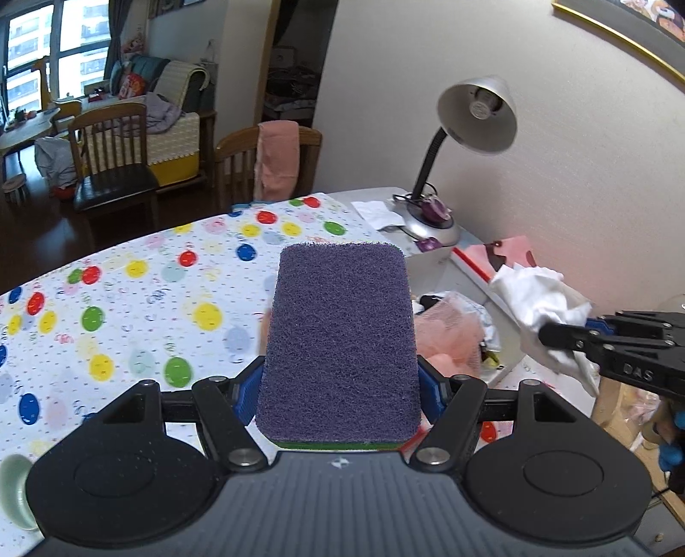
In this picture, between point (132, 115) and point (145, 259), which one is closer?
point (145, 259)

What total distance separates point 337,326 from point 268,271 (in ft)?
1.399

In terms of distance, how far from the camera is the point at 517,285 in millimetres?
218

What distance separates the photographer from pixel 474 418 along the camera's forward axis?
69 mm

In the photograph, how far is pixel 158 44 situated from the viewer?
2226 millimetres

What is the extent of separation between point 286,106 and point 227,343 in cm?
322.5

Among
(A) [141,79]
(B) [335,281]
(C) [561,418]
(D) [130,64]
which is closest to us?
(C) [561,418]

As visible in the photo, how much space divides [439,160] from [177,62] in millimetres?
2078

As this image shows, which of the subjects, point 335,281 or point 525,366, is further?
point 525,366

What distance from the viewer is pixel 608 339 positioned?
0.145 m

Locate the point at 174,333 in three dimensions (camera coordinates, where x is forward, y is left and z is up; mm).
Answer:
(409, 234, -69)

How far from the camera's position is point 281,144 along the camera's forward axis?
1055 mm

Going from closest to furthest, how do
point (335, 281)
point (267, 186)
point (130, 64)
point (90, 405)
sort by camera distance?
point (335, 281) → point (90, 405) → point (267, 186) → point (130, 64)

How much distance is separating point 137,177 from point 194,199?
595 millimetres

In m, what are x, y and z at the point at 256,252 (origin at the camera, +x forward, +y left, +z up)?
(0.568, 0.151, 0.060)

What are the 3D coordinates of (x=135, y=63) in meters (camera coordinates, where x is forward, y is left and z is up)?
(2.397, 2.296, 2.498)

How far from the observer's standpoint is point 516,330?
0.441m

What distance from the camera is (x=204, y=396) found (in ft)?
0.267

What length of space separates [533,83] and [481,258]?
18.17 inches

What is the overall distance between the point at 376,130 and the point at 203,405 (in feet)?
3.424

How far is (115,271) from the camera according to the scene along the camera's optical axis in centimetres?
46.0

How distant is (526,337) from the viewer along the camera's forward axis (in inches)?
8.41

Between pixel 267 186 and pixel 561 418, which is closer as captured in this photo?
pixel 561 418
